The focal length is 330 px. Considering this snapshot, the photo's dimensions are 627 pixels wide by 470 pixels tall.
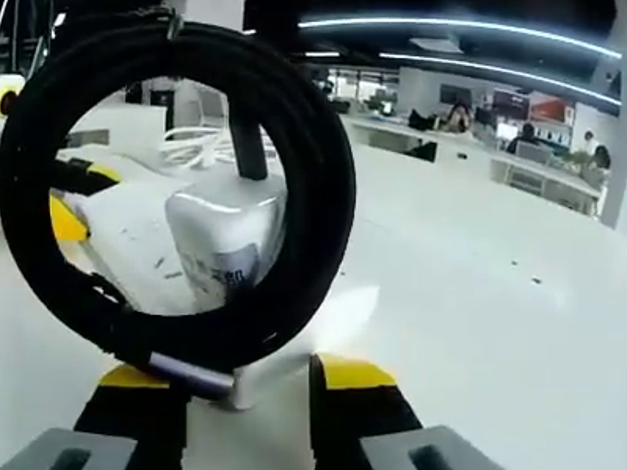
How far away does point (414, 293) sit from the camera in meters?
0.209

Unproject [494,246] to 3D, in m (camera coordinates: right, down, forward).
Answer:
(0.191, 0.015, 0.310)

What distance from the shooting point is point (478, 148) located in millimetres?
2070

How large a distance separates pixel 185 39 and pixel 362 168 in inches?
22.02

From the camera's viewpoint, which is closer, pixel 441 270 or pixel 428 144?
pixel 441 270

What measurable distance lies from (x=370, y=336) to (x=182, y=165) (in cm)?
36.8

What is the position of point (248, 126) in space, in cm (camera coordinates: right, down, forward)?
(-1.7, -2.9, 8.5)

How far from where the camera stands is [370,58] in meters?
4.684

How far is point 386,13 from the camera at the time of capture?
3991 mm

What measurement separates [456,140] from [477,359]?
8.240 feet

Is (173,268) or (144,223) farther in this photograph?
(144,223)

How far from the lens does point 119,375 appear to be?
0.262 ft

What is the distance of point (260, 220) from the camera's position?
88 mm

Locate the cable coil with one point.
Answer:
(176,191)

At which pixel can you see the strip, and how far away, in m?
(160, 262), 0.158 m

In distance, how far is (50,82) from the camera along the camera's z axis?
0.055m

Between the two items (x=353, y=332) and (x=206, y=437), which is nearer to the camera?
(x=206, y=437)

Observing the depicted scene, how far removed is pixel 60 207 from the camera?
183 mm

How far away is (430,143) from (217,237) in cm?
268.6
